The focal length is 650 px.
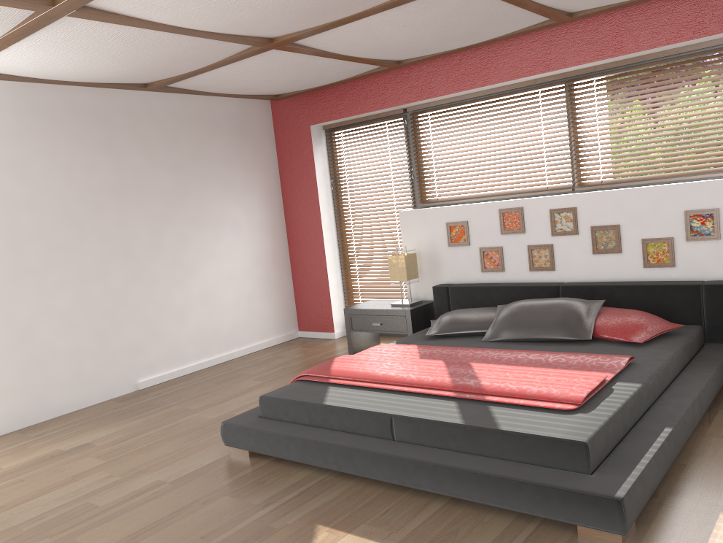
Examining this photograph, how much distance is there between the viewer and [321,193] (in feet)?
20.8

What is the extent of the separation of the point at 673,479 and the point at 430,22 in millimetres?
2802

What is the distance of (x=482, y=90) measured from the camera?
523 cm

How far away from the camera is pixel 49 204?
15.6 ft

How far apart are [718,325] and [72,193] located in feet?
15.1

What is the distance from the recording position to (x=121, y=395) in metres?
5.16

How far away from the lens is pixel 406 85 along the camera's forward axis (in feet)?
18.0

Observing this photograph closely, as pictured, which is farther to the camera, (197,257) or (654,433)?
(197,257)

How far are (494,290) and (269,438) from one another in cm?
230

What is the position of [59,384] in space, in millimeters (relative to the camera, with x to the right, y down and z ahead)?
(-2237, 834, 4786)

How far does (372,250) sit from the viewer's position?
6223 millimetres

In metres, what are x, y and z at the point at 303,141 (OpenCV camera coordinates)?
(-0.57, -1.26, 6.32)

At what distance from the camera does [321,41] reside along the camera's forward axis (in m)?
4.20

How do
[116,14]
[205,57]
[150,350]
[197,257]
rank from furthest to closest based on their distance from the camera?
[197,257] → [150,350] → [205,57] → [116,14]

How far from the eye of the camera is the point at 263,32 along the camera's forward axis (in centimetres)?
383

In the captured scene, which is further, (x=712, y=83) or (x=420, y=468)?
(x=712, y=83)

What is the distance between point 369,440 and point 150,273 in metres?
3.05

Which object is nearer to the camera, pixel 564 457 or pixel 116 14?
pixel 564 457

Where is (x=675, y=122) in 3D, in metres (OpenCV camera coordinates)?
(2.16, -1.02, 4.43)

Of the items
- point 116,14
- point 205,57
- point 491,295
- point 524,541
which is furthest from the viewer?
point 491,295

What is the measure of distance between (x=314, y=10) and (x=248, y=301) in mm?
3393

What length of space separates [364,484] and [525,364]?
3.68 feet

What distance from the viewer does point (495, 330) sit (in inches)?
168
